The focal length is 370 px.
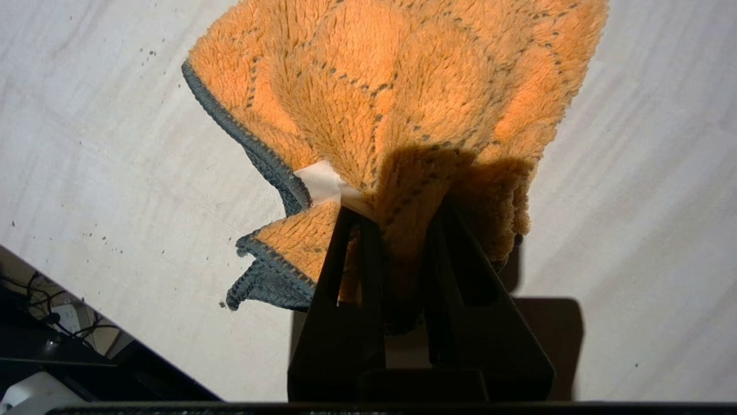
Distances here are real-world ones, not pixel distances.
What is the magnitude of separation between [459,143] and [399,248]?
35 mm

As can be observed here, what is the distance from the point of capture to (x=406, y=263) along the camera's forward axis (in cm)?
10.5

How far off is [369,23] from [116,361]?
371mm

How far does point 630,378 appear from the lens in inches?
5.96

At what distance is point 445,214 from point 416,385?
2.15 inches

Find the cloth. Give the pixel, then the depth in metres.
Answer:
(398, 97), 0.109 metres

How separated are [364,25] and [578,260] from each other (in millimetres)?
123

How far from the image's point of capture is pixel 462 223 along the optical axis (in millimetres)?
101

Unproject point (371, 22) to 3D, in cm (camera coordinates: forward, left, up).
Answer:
(11.1, -0.1, 5.5)

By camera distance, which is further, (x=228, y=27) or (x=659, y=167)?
(x=659, y=167)

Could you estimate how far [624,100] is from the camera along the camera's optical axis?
0.486 ft

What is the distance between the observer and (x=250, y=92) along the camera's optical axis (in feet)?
0.400

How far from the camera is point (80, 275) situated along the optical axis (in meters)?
0.174

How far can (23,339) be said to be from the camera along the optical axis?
0.300m

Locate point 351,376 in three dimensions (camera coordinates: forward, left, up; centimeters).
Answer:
(6.7, 0.3, -3.0)

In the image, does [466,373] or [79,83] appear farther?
[79,83]

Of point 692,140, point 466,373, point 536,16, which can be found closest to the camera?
point 466,373

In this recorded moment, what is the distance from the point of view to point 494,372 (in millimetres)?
66
